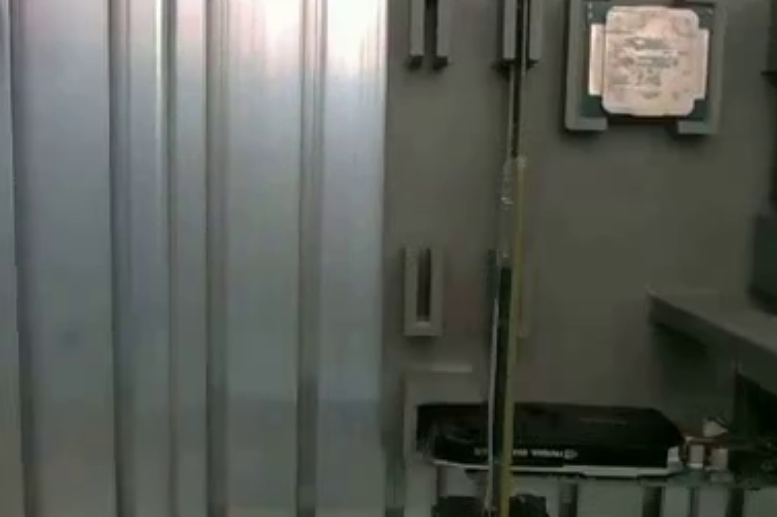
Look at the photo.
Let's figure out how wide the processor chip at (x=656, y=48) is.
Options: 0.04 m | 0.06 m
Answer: 0.04 m
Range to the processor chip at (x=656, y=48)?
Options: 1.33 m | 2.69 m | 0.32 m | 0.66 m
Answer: 0.32 m
